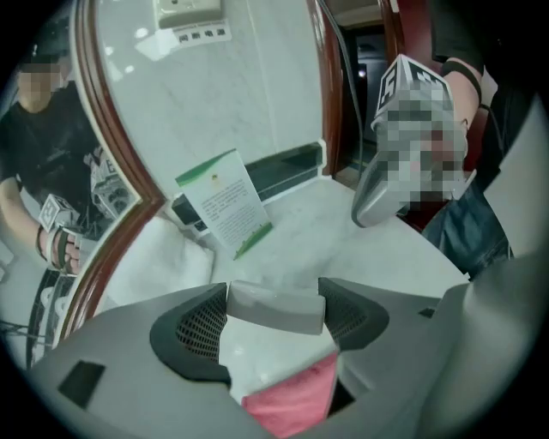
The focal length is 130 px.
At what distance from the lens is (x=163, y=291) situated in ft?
0.401

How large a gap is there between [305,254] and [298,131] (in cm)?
23.8

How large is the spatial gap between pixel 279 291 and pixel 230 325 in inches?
4.89

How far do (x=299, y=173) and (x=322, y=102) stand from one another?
0.170 m

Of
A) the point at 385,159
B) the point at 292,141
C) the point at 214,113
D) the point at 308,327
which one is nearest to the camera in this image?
the point at 308,327

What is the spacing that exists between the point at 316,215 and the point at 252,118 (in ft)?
0.686

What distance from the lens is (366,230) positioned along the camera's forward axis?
0.200m

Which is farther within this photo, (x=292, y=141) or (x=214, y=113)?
(x=292, y=141)

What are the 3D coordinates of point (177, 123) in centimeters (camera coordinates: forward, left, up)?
(13.2, 13.1, 13.1)

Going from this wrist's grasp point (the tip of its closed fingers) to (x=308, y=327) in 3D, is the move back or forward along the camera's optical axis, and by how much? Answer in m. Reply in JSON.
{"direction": "back", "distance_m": 0.046}

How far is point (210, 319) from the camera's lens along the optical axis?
63 mm

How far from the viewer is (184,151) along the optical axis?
159 millimetres

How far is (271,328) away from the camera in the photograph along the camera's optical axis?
0.127 metres

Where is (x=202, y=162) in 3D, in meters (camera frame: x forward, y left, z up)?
(0.184, 0.111, 0.088)

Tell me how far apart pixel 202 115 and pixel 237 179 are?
4.35 inches

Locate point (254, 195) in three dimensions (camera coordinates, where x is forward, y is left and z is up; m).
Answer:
(0.201, 0.027, 0.034)

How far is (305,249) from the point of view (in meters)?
0.199

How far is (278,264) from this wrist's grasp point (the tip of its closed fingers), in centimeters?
8.1

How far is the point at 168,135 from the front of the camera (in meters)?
0.134

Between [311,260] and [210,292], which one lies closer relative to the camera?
[210,292]

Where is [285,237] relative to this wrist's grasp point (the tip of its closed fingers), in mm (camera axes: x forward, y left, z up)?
(113, -17, 18)

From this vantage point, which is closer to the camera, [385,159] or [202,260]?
[385,159]

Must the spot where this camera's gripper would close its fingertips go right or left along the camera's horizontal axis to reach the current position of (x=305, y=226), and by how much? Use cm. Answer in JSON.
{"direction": "right", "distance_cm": 5.5}

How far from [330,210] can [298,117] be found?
199 millimetres

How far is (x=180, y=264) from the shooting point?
0.155 m

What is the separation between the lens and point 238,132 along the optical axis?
185mm

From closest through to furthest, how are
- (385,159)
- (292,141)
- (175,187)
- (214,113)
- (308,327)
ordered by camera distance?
(308,327)
(385,159)
(214,113)
(175,187)
(292,141)
